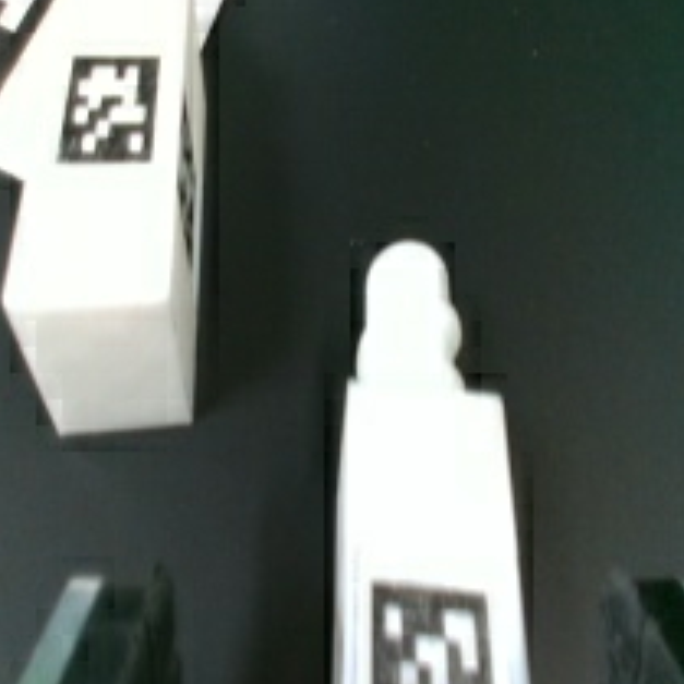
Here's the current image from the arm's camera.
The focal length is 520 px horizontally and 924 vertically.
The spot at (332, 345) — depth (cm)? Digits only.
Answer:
13.4
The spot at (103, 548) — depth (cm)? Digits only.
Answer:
11.2
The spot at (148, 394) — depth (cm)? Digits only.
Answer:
11.7
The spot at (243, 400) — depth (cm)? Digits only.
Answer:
12.6
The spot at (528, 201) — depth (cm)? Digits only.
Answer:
15.6
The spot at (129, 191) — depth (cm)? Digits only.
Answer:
10.8
